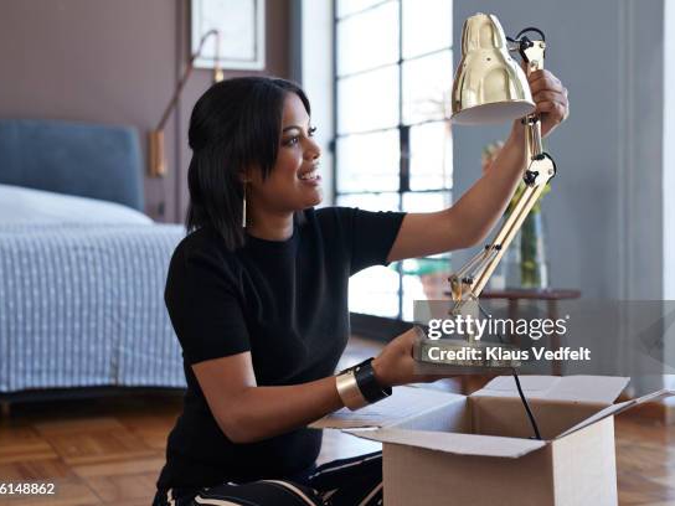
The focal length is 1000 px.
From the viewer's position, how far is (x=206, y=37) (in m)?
5.11

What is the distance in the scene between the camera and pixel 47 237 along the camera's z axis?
308cm

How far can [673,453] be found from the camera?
2585mm

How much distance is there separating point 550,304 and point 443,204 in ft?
11.0

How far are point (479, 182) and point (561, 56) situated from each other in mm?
2078

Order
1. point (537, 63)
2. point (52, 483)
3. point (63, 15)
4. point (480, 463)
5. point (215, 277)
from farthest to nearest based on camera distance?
point (63, 15)
point (52, 483)
point (215, 277)
point (537, 63)
point (480, 463)

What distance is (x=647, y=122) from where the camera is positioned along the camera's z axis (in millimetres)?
3032

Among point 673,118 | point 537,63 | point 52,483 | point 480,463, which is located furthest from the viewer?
point 673,118

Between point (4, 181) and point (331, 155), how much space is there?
1.74m

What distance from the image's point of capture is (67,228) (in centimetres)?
337

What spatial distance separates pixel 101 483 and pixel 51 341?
2.62ft

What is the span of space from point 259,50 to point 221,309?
4.35 m

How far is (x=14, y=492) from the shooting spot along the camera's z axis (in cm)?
227

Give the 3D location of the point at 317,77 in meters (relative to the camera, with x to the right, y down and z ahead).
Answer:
(-0.11, -0.96, 5.50)

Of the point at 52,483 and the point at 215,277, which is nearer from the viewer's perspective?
the point at 215,277

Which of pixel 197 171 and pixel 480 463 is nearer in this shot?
pixel 480 463

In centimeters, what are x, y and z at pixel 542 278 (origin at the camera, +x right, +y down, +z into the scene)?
(65, 8, 319)

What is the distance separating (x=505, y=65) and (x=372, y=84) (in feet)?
13.8

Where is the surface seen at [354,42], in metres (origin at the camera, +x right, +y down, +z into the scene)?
(0.09, -1.12, 5.34)

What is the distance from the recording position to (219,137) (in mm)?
1389

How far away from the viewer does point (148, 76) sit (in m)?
5.21

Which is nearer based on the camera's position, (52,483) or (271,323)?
(271,323)

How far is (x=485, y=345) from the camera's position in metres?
0.94
